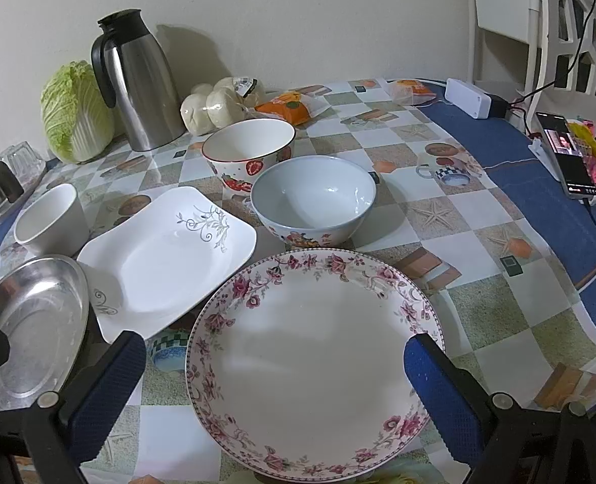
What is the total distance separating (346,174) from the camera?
0.306m

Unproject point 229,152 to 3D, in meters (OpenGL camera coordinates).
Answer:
(-0.089, 0.119, -0.393)

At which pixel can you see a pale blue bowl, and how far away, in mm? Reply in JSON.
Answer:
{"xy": [312, 199], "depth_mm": 324}

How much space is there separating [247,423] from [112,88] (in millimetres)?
500

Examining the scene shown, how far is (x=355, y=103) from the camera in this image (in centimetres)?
55.4

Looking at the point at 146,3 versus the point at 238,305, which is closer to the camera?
the point at 238,305

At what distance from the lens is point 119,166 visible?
491 mm

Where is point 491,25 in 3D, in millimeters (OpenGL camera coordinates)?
(442, 474, -464)

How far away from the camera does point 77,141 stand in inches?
18.72

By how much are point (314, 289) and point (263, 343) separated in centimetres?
6.3

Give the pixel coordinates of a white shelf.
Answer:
(571, 16)

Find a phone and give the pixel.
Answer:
[566, 154]

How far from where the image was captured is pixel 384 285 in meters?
0.242

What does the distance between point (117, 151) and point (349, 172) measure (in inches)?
19.64

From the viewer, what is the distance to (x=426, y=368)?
9.1 cm

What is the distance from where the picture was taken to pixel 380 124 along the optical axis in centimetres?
47.8

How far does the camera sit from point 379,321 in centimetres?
23.1

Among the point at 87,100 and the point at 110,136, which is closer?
the point at 87,100

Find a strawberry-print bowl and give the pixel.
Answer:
[249, 152]

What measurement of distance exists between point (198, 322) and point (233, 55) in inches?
22.39

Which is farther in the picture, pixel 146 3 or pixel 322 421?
pixel 146 3
